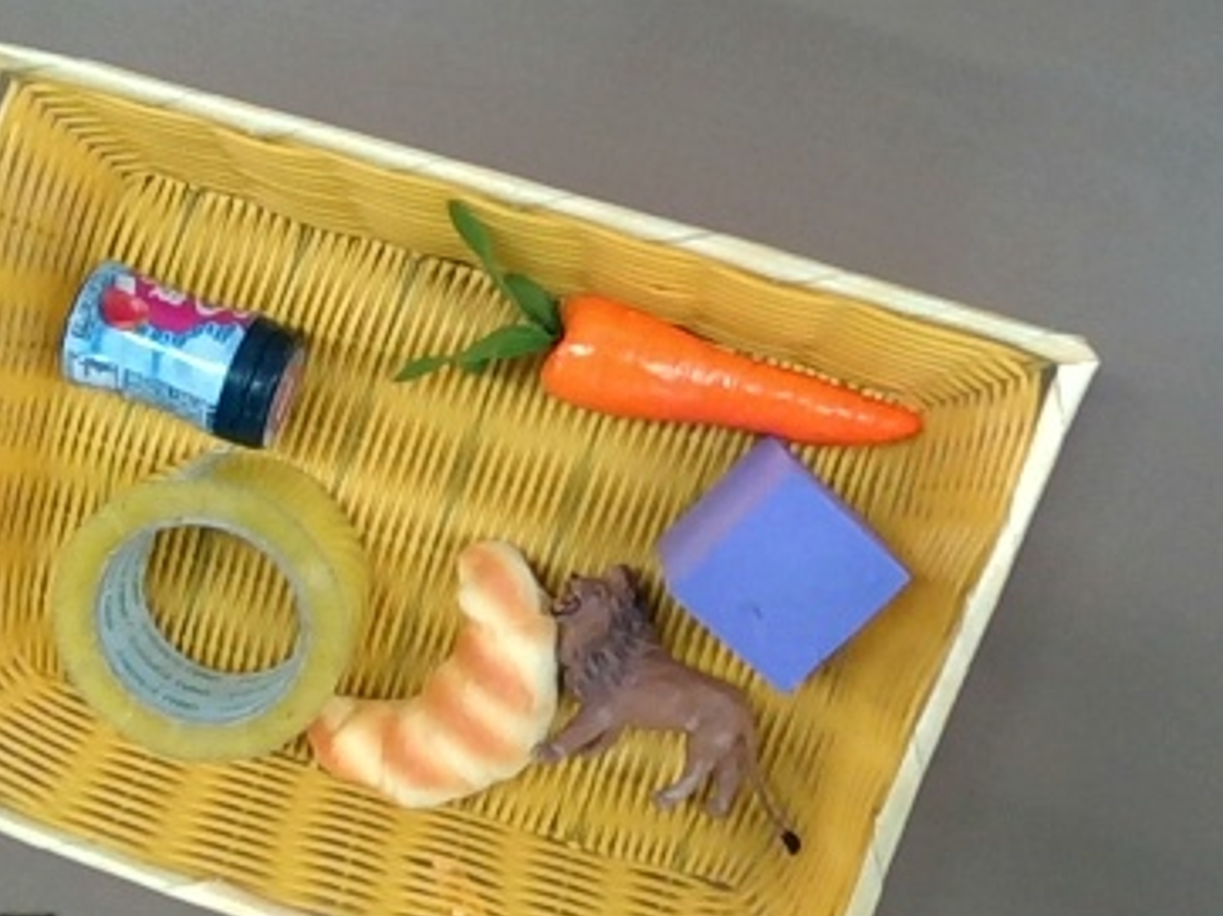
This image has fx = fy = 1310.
Regardless of apparent size in the photo, which is smaller, the tape or the yellow basket at pixel (555, 894)? The tape.
When the yellow basket at pixel (555, 894) is moved to the striped croissant toy, is the motion up or down in the image? Up.
With the tape as the goal, is the required motion of the striped croissant toy to the left or to the right in the image? Left.
How must the yellow basket at pixel (555, 894) translate in the camera frame (left/right, up/down, forward/back) to arrive where the tape at pixel (173, 708) is? Measure in cm. A rough figure will do. 15 cm to the left; 8 cm up; 3 cm back.
